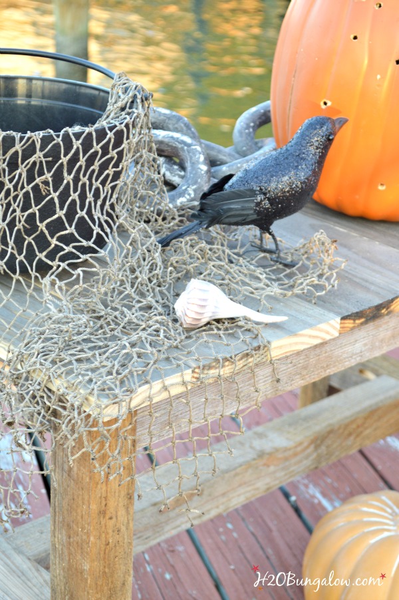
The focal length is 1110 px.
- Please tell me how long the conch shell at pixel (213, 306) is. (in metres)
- ~0.115 m
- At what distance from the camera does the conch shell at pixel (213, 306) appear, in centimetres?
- ~115.7 cm
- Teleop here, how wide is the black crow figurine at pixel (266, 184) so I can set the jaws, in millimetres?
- ~76 mm
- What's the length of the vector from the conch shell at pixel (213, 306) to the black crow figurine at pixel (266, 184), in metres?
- ~0.197 m
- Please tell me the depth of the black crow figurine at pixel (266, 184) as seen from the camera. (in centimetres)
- ~128.0 cm
